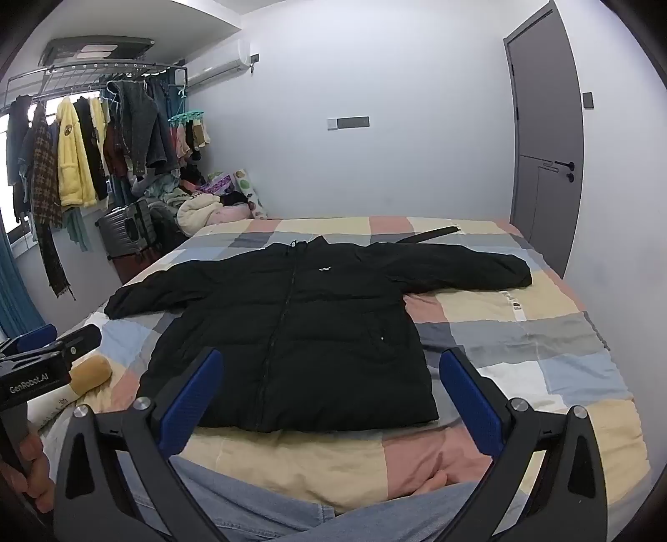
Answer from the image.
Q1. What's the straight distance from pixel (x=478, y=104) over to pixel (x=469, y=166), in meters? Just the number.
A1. 0.54

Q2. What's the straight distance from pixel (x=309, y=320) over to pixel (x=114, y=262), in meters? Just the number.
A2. 2.41

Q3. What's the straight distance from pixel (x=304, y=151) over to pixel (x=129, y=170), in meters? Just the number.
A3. 1.46

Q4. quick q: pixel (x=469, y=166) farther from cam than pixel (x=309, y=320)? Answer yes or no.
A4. yes

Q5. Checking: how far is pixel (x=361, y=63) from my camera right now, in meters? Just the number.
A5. 1.49

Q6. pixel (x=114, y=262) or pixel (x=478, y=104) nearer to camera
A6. pixel (x=478, y=104)

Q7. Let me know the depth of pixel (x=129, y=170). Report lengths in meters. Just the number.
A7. 1.39

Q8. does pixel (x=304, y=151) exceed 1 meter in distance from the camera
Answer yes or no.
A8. yes

